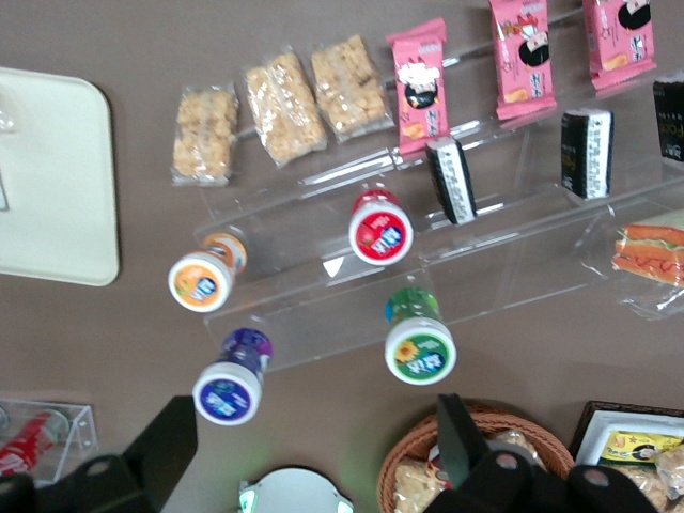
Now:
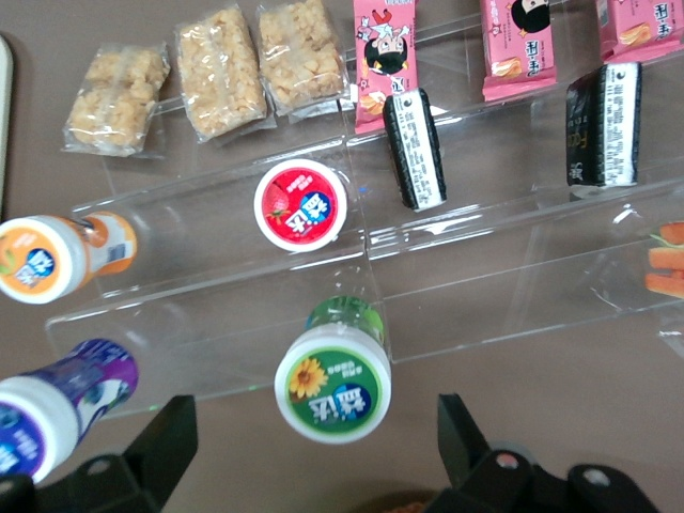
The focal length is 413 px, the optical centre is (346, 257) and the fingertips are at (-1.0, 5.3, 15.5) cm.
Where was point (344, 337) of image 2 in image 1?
[426, 327]
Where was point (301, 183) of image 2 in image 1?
[381, 221]
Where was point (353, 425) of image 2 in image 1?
[434, 374]
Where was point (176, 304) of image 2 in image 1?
[294, 300]
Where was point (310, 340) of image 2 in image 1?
[405, 330]
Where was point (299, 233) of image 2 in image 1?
[381, 253]
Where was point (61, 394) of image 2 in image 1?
[248, 370]
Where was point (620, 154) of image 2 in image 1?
[597, 177]
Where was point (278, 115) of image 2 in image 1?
[337, 142]
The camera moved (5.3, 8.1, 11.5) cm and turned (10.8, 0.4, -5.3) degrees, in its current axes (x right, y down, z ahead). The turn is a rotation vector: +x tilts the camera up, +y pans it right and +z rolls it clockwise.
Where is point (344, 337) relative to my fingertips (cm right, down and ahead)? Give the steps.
Match in image 1: (426, 327)
Lens distortion: small
With the camera's turn undone = (426, 327) rotated by (-10.8, -0.4, 5.3) degrees = (416, 418)
Disparity in y = 418 − 337 = 81 px
Pixels from centre = 418 − 257 = 161 px
Depth = (focal length × move down − pixels from centre × move ahead) ÷ disparity = (413 × 8.1 − 161 × 11.5) ÷ 81 = (3345.3 − 1851.5) ÷ 81 = 1493.8 ÷ 81 = 18.4 cm
Right of the camera = (x − centre x) × depth ÷ focal length = (344 − 346) × 18.4 ÷ 413 = -0.1 cm
Down from the camera = (y − centre y) × depth ÷ focal length = (337 − 257) × 18.4 ÷ 413 = 3.6 cm
From the fingertips = (right, down, depth) − fingertips = (-0.1, 3.6, 18.4) − (-1.0, 5.3, 15.5) = (0.9, -1.7, 2.9) cm
Between the fingers? no
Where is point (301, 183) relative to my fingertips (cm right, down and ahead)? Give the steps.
Match in image 1: (381, 221)
Lens distortion: small
With the camera's turn undone = (381, 221) rotated by (-10.8, -0.4, 5.3) degrees = (378, 302)
Disparity in y = 302 − 183 = 119 px
Pixels from centre = 302 − 257 = 45 px
Depth = (focal length × move down − pixels from centre × move ahead) ÷ disparity = (413 × 8.1 − 45 × 11.5) ÷ 119 = (3345.3 − 517.5) ÷ 119 = 2827.8 ÷ 119 = 23.8 cm
Right of the camera = (x − centre x) × depth ÷ focal length = (301 − 346) × 23.8 ÷ 413 = -2.6 cm
Down from the camera = (y − centre y) × depth ÷ focal length = (183 − 257) × 23.8 ÷ 413 = -4.3 cm
From the fingertips = (right, down, depth) − fingertips = (-2.6, -4.3, 23.8) − (-1.0, 5.3, 15.5) = (-1.6, -9.6, 8.3) cm
Between the fingers? no
